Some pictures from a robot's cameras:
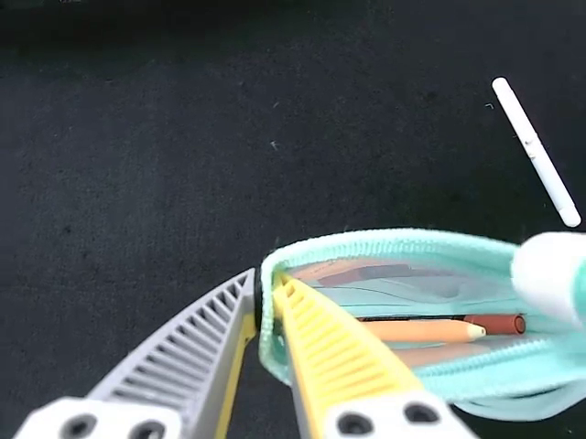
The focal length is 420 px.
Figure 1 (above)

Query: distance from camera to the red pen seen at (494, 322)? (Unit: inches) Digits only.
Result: 5.8
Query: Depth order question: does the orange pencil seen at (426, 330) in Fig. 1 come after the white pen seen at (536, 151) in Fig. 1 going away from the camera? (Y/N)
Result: N
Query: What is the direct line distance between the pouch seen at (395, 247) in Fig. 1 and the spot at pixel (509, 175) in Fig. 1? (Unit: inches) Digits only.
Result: 8.2
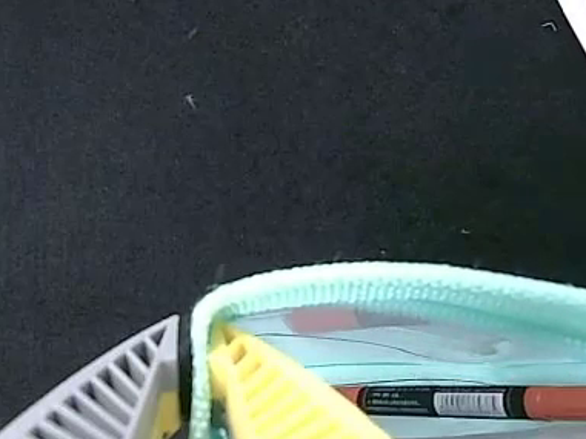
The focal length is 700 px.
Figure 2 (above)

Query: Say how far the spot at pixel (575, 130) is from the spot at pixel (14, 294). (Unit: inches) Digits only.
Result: 10.0
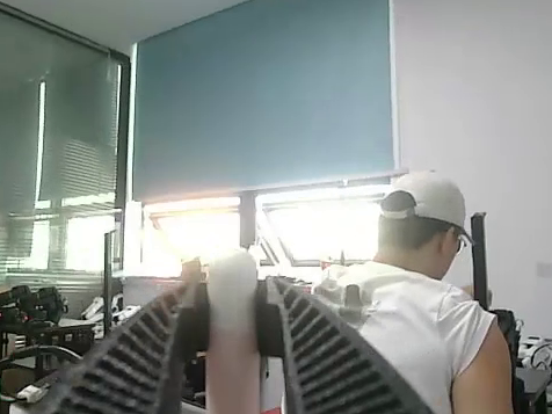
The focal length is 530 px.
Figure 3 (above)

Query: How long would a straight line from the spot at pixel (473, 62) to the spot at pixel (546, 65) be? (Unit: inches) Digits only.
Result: 10.2
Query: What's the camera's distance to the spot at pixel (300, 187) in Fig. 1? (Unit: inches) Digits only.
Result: 11.7
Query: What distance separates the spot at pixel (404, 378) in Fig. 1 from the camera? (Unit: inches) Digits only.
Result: 3.2
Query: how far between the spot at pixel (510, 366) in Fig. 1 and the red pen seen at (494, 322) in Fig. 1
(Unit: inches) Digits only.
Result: 0.7
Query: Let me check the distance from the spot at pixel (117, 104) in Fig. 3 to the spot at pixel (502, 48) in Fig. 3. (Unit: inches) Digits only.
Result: 87.7
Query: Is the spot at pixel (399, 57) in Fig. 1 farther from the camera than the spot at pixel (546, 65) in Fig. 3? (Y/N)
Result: N
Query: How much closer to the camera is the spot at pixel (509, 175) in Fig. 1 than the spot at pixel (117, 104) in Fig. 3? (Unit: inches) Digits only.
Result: 117.0
